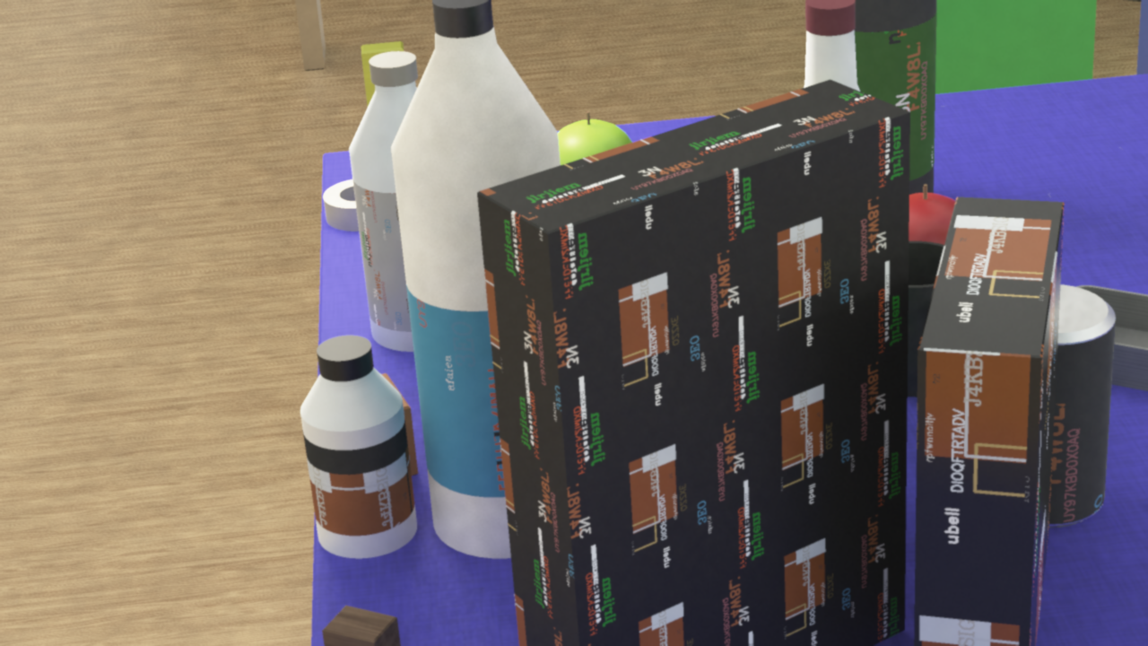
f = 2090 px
Give the true size of the bottle at 357,454 along its longest axis.
=> 127 mm
Any idea how wide the bottle at 357,454 is?
=> 56 mm
What is the distance between the bottle at 357,454 and the box at 987,424, measured point to point?
=> 369 mm
what depth is the box at 987,424 at
=> 933 mm
